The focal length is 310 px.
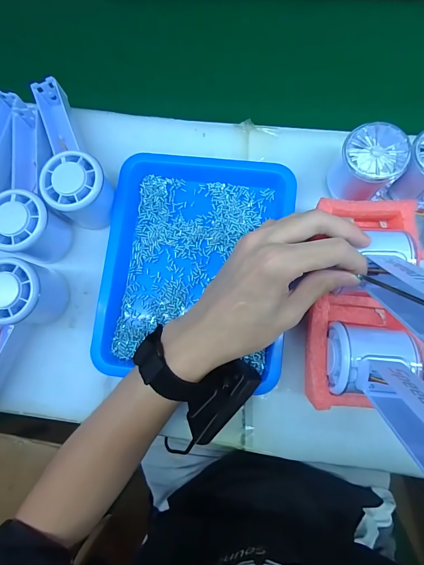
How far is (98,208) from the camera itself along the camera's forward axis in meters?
0.32

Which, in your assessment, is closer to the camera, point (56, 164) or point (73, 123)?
point (56, 164)

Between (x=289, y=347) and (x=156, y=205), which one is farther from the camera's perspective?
(x=156, y=205)

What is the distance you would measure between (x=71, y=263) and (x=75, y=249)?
0.01 metres

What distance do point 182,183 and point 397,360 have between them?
256mm

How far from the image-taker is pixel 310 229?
214 mm

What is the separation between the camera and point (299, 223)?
21.3cm

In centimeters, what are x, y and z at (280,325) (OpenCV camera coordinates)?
(4.9, 3.0, 21.9)

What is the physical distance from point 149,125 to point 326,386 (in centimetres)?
32.0

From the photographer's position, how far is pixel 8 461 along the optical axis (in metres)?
0.69

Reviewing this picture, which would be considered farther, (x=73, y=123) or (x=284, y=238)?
(x=73, y=123)

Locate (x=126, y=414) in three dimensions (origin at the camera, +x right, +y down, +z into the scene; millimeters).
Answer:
(-66, 102, 237)

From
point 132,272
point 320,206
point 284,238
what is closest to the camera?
point 284,238

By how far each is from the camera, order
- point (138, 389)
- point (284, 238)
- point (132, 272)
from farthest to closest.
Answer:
point (132, 272) → point (138, 389) → point (284, 238)

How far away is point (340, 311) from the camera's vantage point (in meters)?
0.29

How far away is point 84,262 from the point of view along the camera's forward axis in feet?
1.08

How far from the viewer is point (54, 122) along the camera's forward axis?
0.33 m

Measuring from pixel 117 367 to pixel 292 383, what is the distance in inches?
6.63

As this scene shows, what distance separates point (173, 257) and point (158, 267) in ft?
0.06

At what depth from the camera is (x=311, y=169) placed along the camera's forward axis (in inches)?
12.60

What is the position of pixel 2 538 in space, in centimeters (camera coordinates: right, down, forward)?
(-16.3, 20.0, 24.0)

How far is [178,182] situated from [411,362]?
0.875 feet

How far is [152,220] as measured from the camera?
0.32 meters
